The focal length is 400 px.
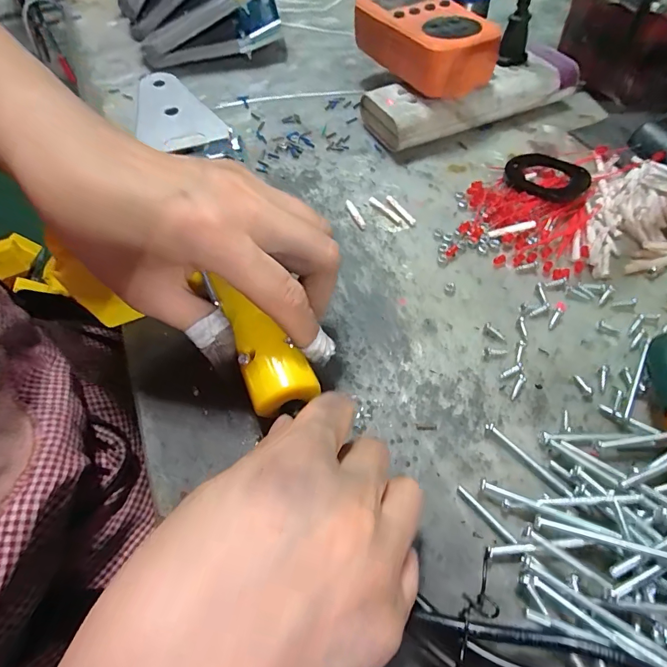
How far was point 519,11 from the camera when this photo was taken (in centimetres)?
32.6

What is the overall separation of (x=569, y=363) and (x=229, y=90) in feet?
1.216

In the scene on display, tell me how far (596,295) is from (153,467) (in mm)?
269

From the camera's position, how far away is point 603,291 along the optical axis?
9.51 inches

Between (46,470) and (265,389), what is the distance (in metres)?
0.143

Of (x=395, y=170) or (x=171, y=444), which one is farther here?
(x=395, y=170)

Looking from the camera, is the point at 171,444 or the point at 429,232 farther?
the point at 429,232

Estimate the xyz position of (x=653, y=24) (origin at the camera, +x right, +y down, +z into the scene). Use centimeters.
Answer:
(23.6, -22.4, 30.8)

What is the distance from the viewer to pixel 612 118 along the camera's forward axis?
1.118ft

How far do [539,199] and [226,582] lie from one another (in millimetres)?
291

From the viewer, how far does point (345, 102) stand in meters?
0.377

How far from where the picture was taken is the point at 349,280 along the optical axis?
25.9cm

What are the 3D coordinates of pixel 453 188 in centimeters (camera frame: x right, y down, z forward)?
(9.0, -10.6, 30.6)

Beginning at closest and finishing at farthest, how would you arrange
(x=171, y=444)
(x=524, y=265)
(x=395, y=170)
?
(x=171, y=444) → (x=524, y=265) → (x=395, y=170)

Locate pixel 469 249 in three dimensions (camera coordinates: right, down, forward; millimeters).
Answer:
(91, -54, 269)

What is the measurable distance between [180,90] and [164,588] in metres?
0.341

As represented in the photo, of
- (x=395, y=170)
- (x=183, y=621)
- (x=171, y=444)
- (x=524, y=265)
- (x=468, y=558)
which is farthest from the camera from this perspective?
(x=395, y=170)

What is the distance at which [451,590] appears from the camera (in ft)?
0.517

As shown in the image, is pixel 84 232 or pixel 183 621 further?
pixel 84 232

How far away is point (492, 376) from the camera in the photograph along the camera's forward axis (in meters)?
0.214

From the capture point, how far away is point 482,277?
255 millimetres

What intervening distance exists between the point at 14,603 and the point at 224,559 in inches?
7.44

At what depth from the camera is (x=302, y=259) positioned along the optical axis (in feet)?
0.598
